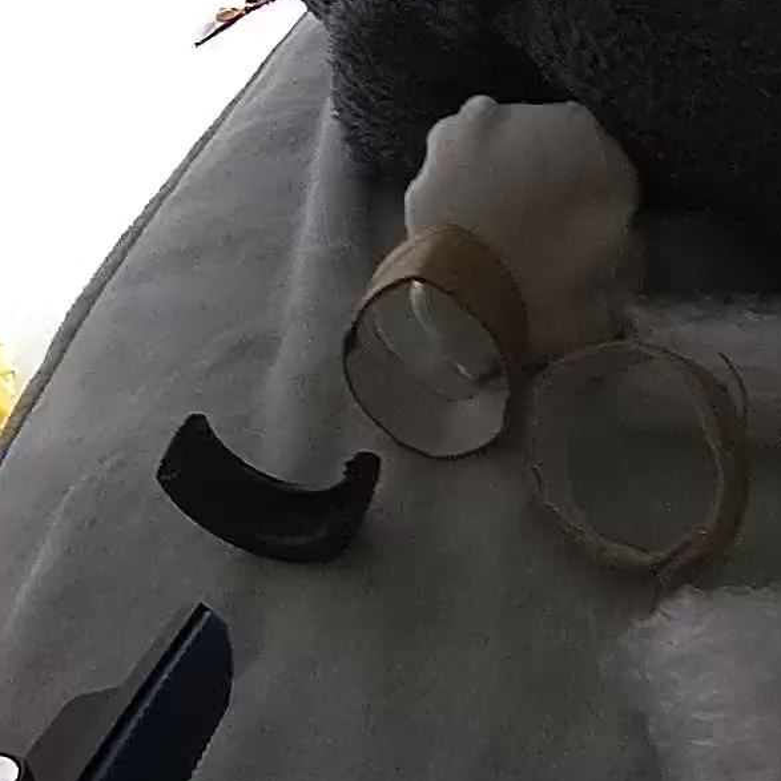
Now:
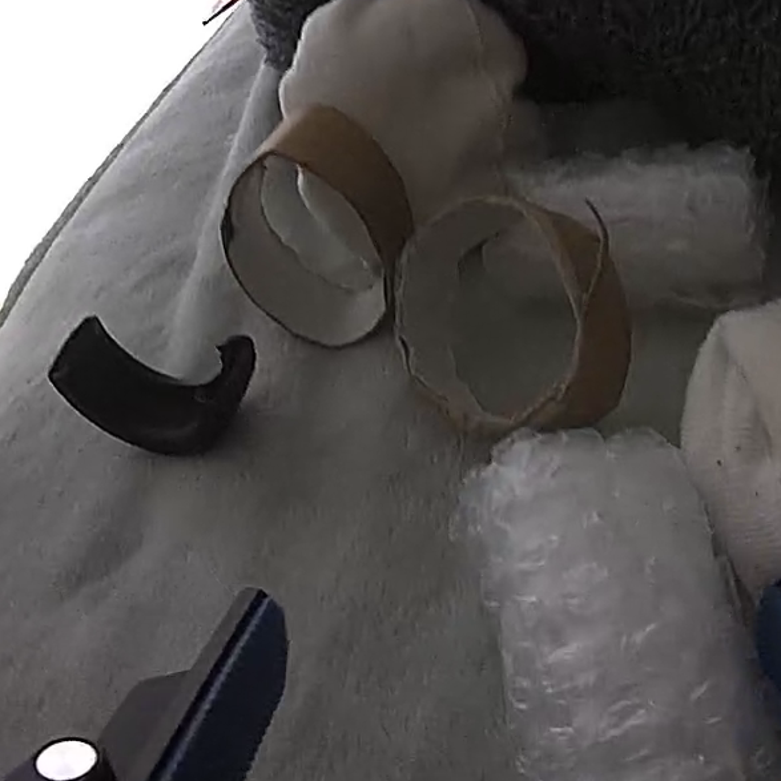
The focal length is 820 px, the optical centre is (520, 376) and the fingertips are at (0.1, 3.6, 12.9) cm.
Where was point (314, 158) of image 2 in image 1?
[453, 284]
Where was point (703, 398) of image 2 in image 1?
out of view
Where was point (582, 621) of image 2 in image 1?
[759, 764]
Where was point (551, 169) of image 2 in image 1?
[672, 308]
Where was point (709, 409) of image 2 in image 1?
out of view
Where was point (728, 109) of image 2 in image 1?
out of view
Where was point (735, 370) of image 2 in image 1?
out of view
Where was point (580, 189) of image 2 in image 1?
[703, 334]
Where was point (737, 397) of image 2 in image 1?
out of view
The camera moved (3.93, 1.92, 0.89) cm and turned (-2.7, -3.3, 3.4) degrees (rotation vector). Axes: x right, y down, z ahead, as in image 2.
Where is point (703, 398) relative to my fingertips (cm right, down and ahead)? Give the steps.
In image 1: out of view, so can't triangulate
Depth ~ 12.8 cm
Right of the camera = (x - centre x) * depth / focal length = (703 - 520) * 12.8 / 820 = 2.9 cm
Down from the camera = (y - centre y) * depth / focal length = (398 - 376) * 12.8 / 820 = 0.3 cm
Offset = (right, down, depth) - fingertips = (2.9, 0.3, 12.8) - (0.1, 3.6, 12.9) = (2.8, -3.3, -0.1) cm
Between the fingers? no
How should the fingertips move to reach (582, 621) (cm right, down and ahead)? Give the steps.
In image 1: (759, 764)
Lens distortion: too large to triangulate
Depth ~ 10.8 cm
Right of the camera = (x - centre x) * depth / focal length = (582 - 520) * 10.8 / 820 = 0.8 cm
Down from the camera = (y - centre y) * depth / focal length = (621 - 376) * 10.8 / 820 = 3.2 cm
Offset = (right, down, depth) - fingertips = (0.8, 3.2, 10.8) - (0.1, 3.6, 12.9) = (0.7, -0.4, -2.1) cm
Between the fingers? yes
